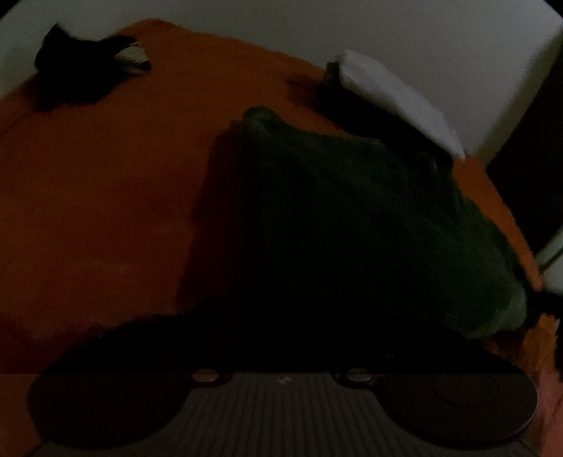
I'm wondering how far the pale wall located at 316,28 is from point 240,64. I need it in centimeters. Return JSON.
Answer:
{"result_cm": 48.0}
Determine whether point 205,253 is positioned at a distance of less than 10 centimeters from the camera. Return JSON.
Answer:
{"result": false}
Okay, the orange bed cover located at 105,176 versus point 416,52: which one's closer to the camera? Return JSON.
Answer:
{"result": "orange bed cover located at 105,176"}
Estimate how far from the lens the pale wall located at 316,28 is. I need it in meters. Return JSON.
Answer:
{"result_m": 0.771}
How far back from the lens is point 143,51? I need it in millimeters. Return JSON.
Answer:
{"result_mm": 397}
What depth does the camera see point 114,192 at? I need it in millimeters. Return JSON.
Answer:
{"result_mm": 232}
